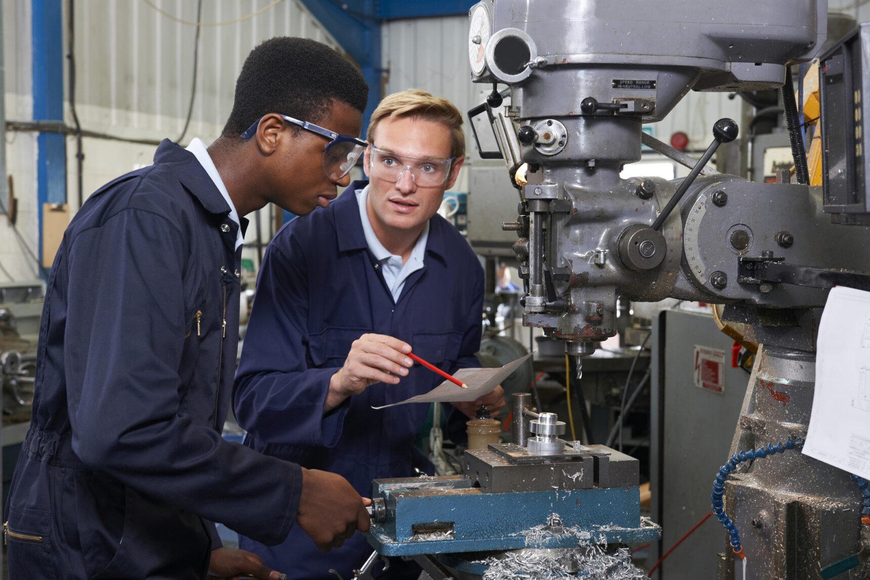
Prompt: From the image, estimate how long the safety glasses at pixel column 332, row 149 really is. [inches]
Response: roughly 7.1 in

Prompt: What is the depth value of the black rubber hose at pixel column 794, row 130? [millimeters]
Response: roughly 1933 mm

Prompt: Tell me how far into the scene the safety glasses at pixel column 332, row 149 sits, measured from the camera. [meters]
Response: roughly 1.991 m

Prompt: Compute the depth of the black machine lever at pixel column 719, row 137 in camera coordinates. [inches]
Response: roughly 70.6 in

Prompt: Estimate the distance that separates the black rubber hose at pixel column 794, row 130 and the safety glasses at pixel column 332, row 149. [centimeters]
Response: roughly 75.2 cm

